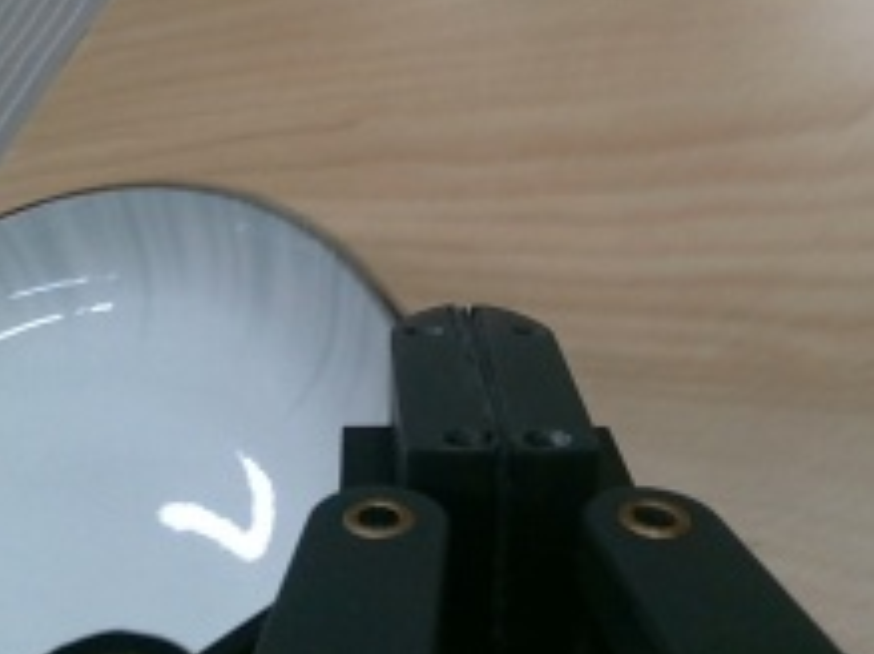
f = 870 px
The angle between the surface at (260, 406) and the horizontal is 29°.
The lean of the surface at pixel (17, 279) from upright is 47°.
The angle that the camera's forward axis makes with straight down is 40°.
